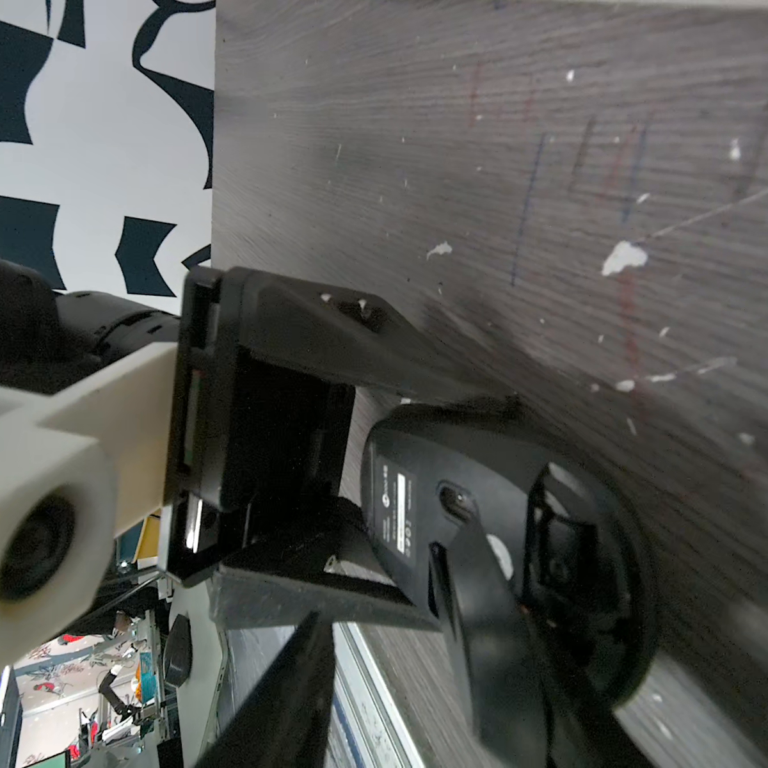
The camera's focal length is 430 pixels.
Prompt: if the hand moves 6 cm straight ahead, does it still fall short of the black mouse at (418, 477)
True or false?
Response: false

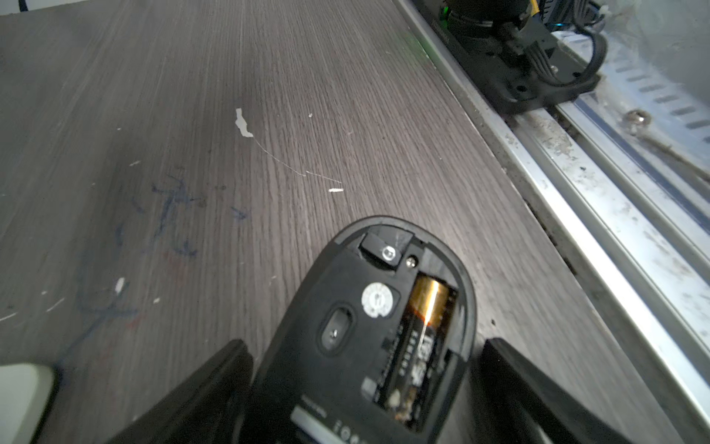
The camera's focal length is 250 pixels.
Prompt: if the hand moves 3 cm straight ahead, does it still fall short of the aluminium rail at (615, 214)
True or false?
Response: true

